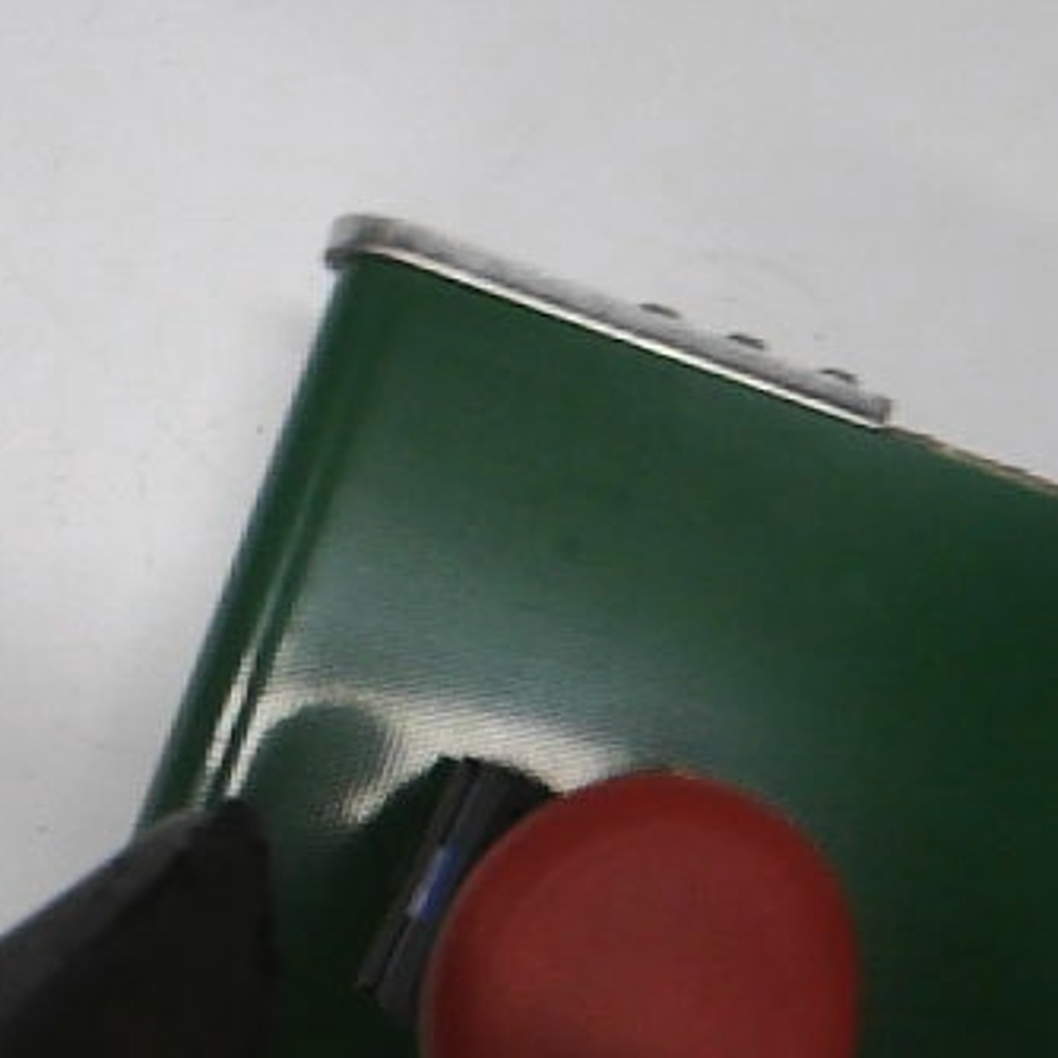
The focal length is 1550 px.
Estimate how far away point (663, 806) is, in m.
0.15
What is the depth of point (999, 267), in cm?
30.4
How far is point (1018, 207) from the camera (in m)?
0.31
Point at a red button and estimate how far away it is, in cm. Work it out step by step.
Pixel: (638, 1021)
Edge pixels: (422, 1010), (856, 1010)
Size in pixels = 856 - 422 = 434 px
Actual size ≈ 4.0 cm
Depth = focal length * actual size / size in pixels = 1550 * 4.0 / 434 = 14.3 cm
